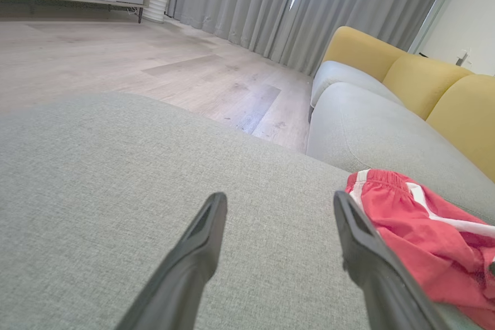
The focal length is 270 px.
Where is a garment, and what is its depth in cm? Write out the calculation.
Position in the image: (445, 243)
Edges: (444, 302), (488, 224)
Span in pixels = √((488 - 444)² + (302 - 224)²) = 90 px
True span ≈ 7.6 cm
Depth = focal length · true span / span in pixels = 270 · 7.6 / 90 = 22.8 cm
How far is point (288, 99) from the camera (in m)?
2.151
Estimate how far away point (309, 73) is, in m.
3.495
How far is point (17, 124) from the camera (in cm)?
25.4
